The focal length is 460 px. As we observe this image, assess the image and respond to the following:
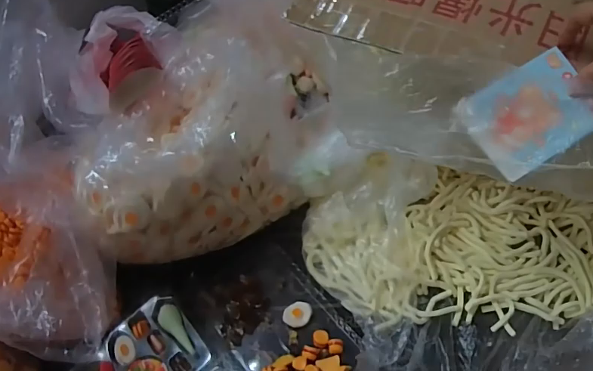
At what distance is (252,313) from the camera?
500 mm

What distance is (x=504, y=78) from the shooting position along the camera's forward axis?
373 millimetres

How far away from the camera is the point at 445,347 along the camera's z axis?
0.436 m

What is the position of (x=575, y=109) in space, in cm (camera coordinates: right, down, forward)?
(22.5, -7.4, 33.6)

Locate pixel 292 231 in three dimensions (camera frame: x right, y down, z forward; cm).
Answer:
(-0.5, 5.4, 56.1)

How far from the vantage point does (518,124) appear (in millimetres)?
361

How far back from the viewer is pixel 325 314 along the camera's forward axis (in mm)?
494

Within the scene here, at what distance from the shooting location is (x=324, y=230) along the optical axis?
1.759ft

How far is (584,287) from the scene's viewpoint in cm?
44.0

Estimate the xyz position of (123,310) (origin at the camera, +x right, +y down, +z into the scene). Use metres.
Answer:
(-0.224, 0.135, 0.537)

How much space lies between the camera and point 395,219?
0.483 meters

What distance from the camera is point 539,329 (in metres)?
0.441

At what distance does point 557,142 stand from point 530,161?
2.8cm
